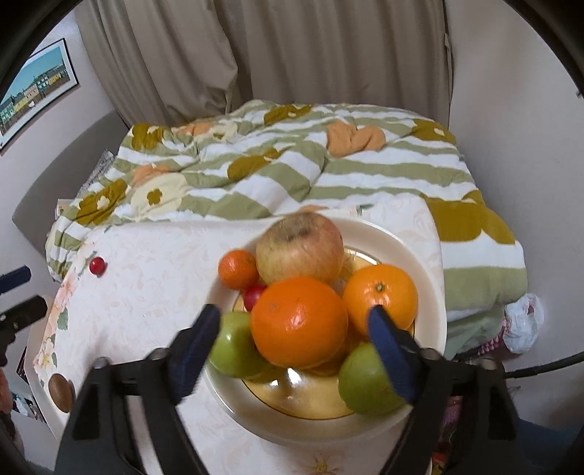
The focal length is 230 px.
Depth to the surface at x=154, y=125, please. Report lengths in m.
About 0.890m from the camera.
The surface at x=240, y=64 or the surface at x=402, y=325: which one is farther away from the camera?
The surface at x=240, y=64.
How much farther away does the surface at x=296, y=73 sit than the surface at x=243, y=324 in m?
Estimated 0.811m.
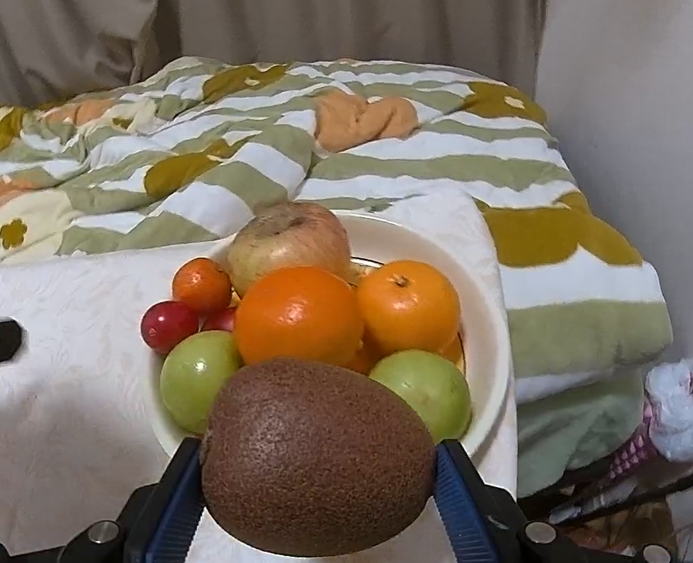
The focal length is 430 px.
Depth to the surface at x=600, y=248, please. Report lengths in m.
About 0.424m from the camera.
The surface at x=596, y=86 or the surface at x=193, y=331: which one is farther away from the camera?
The surface at x=596, y=86.
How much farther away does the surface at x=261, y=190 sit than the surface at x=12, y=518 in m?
Estimated 0.460m.
